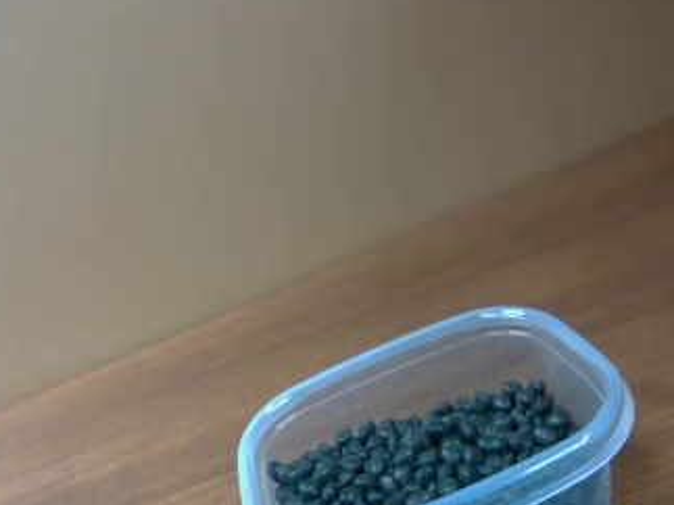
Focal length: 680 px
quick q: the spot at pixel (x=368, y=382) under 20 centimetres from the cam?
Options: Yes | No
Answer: No
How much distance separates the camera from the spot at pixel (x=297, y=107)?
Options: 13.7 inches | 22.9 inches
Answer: 22.9 inches
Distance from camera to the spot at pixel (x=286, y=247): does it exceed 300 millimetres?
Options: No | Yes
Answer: Yes
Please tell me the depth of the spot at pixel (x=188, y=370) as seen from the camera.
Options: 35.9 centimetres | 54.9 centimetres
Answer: 54.9 centimetres
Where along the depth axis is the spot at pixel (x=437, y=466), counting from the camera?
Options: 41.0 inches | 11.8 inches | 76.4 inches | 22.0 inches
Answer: 11.8 inches
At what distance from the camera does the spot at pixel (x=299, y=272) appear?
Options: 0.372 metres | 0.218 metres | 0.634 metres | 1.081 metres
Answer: 0.634 metres
